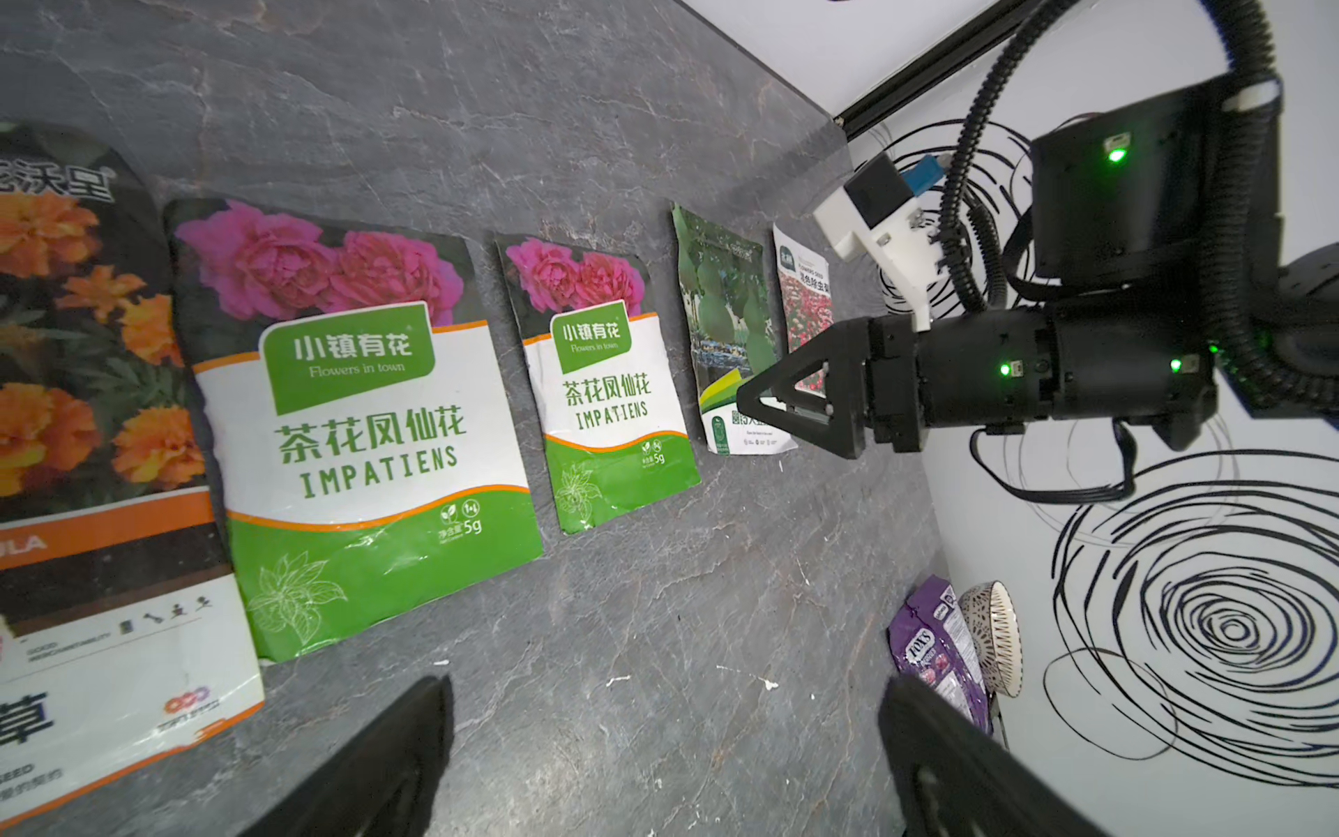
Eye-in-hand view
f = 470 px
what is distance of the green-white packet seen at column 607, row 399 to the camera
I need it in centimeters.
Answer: About 26.5 cm.
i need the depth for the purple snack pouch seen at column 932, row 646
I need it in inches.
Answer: About 18.5 in.
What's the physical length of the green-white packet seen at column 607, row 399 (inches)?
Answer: About 5.7 in.
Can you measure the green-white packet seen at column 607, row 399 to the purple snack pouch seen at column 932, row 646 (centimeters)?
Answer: About 42.9 cm.
